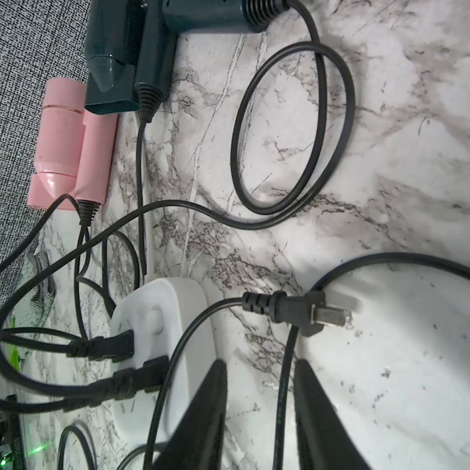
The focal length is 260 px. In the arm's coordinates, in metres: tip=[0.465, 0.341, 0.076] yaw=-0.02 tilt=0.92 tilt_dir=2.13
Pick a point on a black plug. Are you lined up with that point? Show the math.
Black plug: at (114, 348)
Going straight down, the gripper lands at: (327, 354)
Gap right in the image ≈ -0.146 m
Gap up in the image ≈ -0.006 m, ignoring height (the point only appears above the landing spot because of the viewpoint)
Image right, in the arm's axes = (cos(yaw), sin(yaw)) = (cos(-0.02), sin(-0.02)) = (1.000, -0.020)
Image up, in the arm's axes = (-sin(yaw), cos(yaw)) = (0.020, 1.000)
Move = gap right × image right + gap up × image up = -0.146 × (1.000, -0.020) + (-0.006) × (0.020, 1.000) = (-0.146, -0.003) m
Goal = tip + move = (0.465, 0.341) + (-0.146, -0.003) = (0.319, 0.338) m
Length of the move = √((-0.146)² + (-0.003)²) = 0.146 m
Lined up (within 0.02 m)? 0.146 ≥ 0.02, so no
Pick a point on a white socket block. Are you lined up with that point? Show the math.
White socket block: at (161, 307)
Going straight down, the gripper lands at: (327, 354)
Gap right in the image ≈ -0.109 m
Gap up in the image ≈ 0.022 m
Image right, in the arm's axes = (cos(yaw), sin(yaw)) = (cos(-0.02), sin(-0.02)) = (1.000, -0.020)
Image up, in the arm's axes = (-sin(yaw), cos(yaw)) = (0.020, 1.000)
Move = gap right × image right + gap up × image up = -0.109 × (1.000, -0.020) + 0.022 × (0.020, 1.000) = (-0.109, 0.024) m
Goal = tip + move = (0.465, 0.341) + (-0.109, 0.024) = (0.356, 0.365) m
Length of the move = √((-0.109)² + 0.024²) = 0.112 m
Lined up (within 0.02 m)? 0.112 ≥ 0.02, so no
